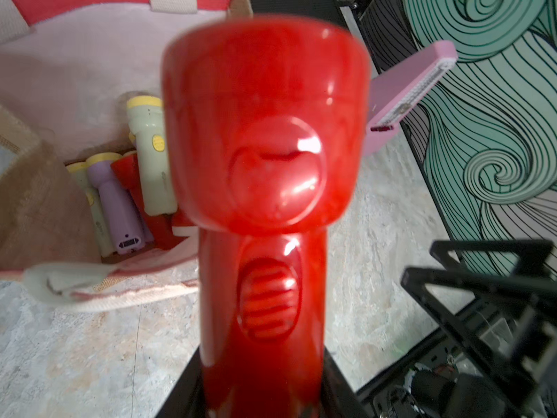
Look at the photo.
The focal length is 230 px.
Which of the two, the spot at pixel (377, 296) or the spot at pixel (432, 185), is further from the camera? spot at pixel (432, 185)
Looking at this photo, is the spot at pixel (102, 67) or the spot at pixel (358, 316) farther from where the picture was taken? spot at pixel (358, 316)
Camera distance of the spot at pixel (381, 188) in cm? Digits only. 52.3
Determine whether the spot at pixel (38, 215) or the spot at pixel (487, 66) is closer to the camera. spot at pixel (38, 215)
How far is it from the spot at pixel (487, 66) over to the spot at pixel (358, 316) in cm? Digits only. 51.9
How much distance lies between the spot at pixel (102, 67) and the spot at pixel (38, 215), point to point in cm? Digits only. 13.7
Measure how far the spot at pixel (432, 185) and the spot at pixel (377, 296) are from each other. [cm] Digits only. 35.3
